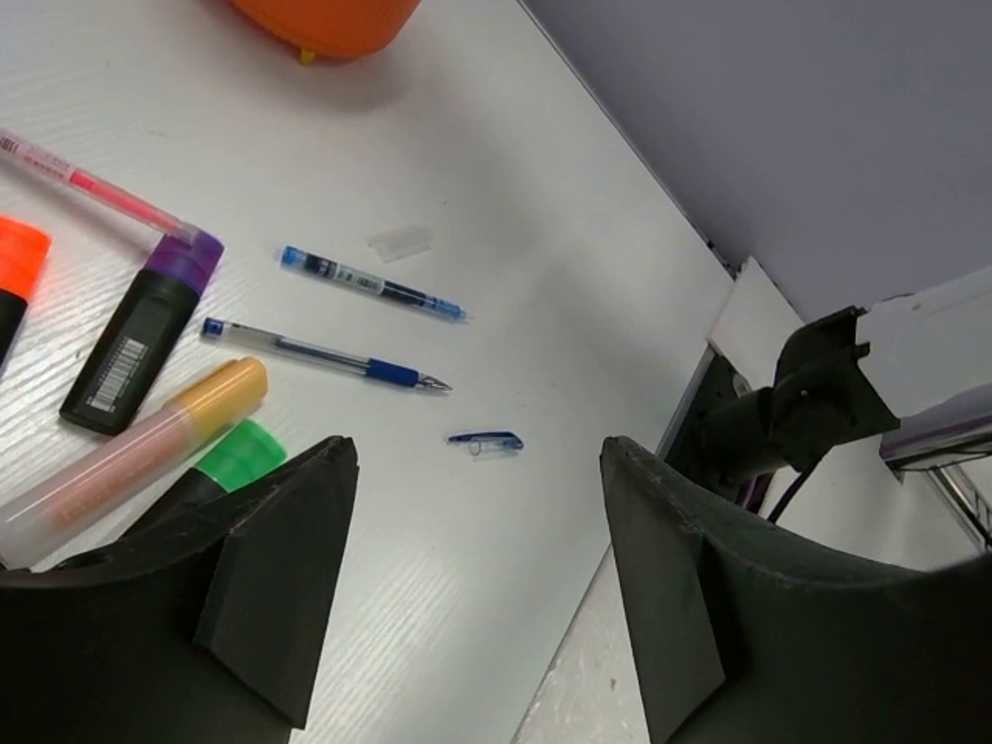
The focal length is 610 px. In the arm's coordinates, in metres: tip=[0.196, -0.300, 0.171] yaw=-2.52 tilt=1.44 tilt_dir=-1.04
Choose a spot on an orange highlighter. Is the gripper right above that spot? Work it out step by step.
Orange highlighter: at (25, 244)
Where the gripper would land: (273, 571)
Gap right in the picture ≈ -0.127 m
Gap up in the picture ≈ 0.108 m
Picture right, in the arm's axes = (cos(yaw), sin(yaw)) = (cos(-2.52), sin(-2.52)) = (-0.813, -0.582)
Picture up, in the arm's axes = (-sin(yaw), cos(yaw)) = (0.582, -0.813)
Move = gap right × picture right + gap up × picture up = -0.127 × (-0.813, -0.582) + 0.108 × (0.582, -0.813) = (0.166, -0.014) m
Target = tip + move = (0.196, -0.300) + (0.166, -0.014) = (0.362, -0.314) m
Length of the move = √(0.166² + (-0.014)²) = 0.167 m
Lined up (within 0.02 m)? 0.167 ≥ 0.02, so no
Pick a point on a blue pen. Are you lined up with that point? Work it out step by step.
Blue pen: at (298, 259)
Where the gripper would land: (273, 571)
Gap right in the picture ≈ -0.019 m (measured parallel to the ground, though from here the point appears right of the landing spot)
Gap up in the picture ≈ 0.161 m
Picture right, in the arm's axes = (cos(yaw), sin(yaw)) = (cos(-2.52), sin(-2.52)) = (-0.813, -0.582)
Picture up, in the arm's axes = (-sin(yaw), cos(yaw)) = (0.582, -0.813)
Move = gap right × picture right + gap up × picture up = -0.019 × (-0.813, -0.582) + 0.161 × (0.582, -0.813) = (0.109, -0.120) m
Target = tip + move = (0.196, -0.300) + (0.109, -0.120) = (0.305, -0.420) m
Length of the move = √(0.109² + (-0.120)²) = 0.162 m
Lined up (within 0.02 m)? 0.162 ≥ 0.02, so no
